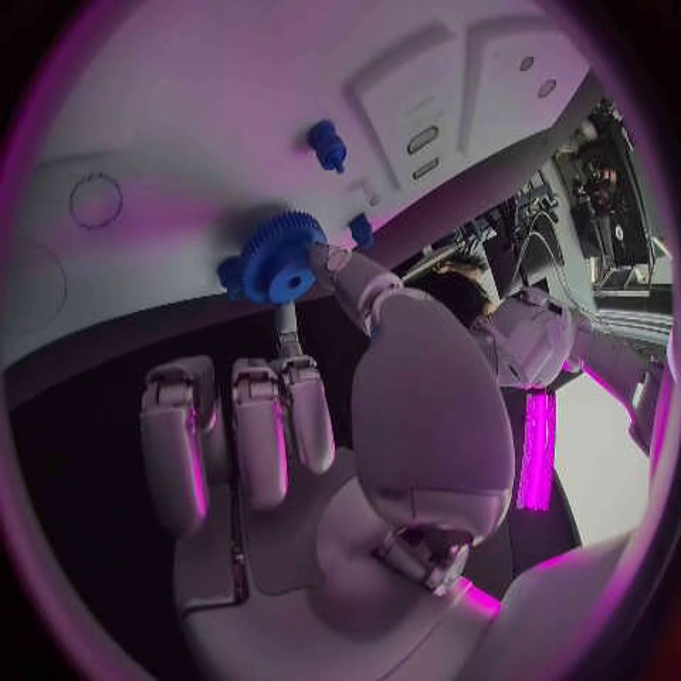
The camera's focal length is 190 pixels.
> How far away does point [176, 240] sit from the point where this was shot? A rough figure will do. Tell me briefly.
The z-distance from the camera to point [176, 240] is 0.08 m.
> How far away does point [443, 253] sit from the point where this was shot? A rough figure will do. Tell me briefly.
The z-distance from the camera to point [443, 253] is 1.32 m.
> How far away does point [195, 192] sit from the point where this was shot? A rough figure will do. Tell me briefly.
The z-distance from the camera to point [195, 192] is 0.06 m.
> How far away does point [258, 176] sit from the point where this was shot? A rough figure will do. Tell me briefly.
The z-distance from the camera to point [258, 176] is 0.08 m.
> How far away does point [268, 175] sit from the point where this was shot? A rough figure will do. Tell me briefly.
The z-distance from the camera to point [268, 175] is 0.08 m.
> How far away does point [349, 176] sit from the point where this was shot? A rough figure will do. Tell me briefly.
The z-distance from the camera to point [349, 176] is 0.11 m.
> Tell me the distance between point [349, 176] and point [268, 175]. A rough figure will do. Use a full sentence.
The real-world distance between point [349, 176] and point [268, 175] is approximately 0.06 m.
